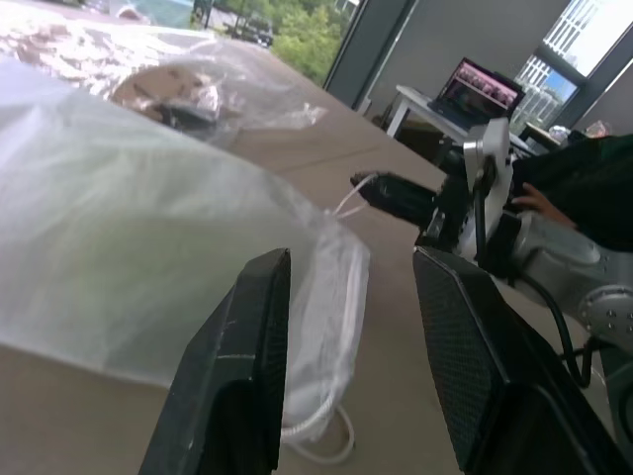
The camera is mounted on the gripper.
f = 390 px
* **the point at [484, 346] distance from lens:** 63 millimetres
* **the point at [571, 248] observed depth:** 296 millimetres
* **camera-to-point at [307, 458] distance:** 194 millimetres
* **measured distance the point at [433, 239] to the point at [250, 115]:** 327 millimetres
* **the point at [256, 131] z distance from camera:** 498 millimetres
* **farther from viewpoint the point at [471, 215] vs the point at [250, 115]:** The point at [250, 115]
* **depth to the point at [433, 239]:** 296 millimetres
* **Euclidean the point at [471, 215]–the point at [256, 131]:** 307 millimetres
